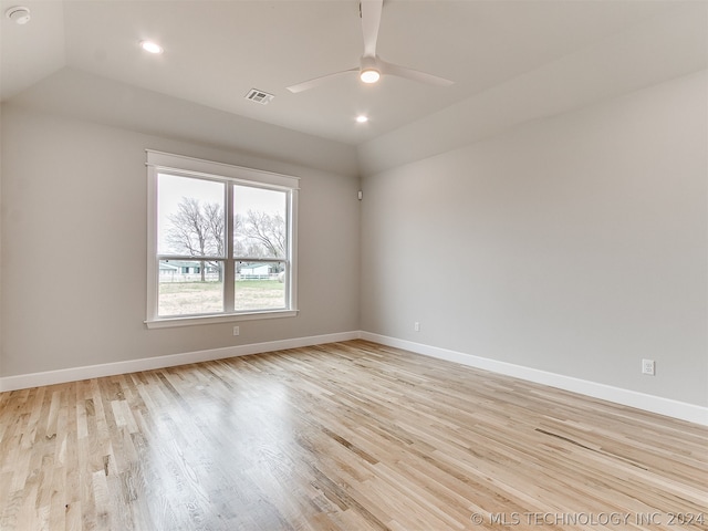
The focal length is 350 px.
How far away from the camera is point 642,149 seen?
308 centimetres

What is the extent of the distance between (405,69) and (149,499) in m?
3.08

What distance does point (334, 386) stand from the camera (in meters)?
3.62

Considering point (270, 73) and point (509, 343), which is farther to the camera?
point (509, 343)

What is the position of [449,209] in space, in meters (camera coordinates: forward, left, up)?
(4.69, -1.29, 0.75)

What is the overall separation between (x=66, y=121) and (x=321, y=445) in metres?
4.15

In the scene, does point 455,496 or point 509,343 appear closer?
point 455,496

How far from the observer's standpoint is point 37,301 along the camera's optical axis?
3.55 metres

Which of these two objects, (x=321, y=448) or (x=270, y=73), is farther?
(x=270, y=73)

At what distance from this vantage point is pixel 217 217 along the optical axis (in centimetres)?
477

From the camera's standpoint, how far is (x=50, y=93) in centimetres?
341

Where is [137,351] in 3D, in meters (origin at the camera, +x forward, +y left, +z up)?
(4.12, 2.55, -1.01)

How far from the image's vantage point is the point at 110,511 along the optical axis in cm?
172

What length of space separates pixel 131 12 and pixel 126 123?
1.73m

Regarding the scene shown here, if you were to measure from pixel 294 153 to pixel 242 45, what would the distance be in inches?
87.6

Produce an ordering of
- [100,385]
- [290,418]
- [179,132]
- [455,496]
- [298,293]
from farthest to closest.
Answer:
1. [298,293]
2. [179,132]
3. [100,385]
4. [290,418]
5. [455,496]

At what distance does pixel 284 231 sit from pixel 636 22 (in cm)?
443

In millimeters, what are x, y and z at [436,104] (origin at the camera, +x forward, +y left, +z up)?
(3941, -930, 1817)

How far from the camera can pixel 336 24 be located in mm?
2621

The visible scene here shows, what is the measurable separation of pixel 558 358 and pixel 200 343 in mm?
4224

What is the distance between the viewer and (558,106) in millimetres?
3494

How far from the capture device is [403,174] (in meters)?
5.32

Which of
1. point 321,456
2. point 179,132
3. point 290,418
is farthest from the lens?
point 179,132
